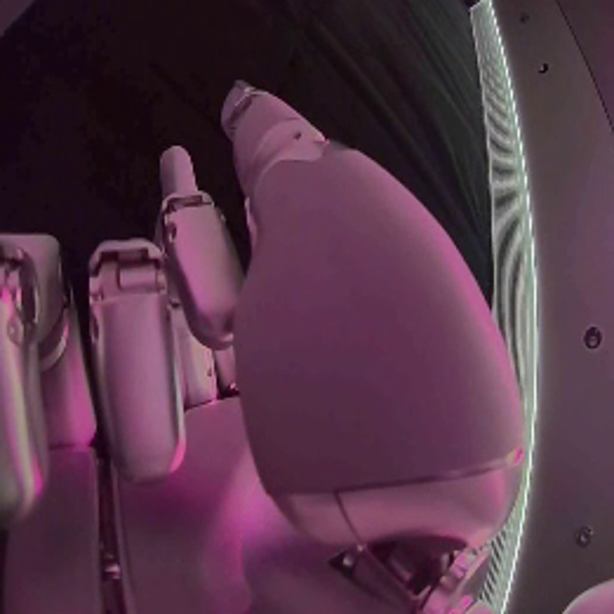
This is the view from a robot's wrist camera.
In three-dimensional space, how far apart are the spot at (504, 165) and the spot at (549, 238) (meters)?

about 0.53m

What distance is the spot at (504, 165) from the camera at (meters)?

about 1.75m

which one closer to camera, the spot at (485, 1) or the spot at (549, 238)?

the spot at (549, 238)

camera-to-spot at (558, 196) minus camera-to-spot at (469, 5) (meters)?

about -0.72m

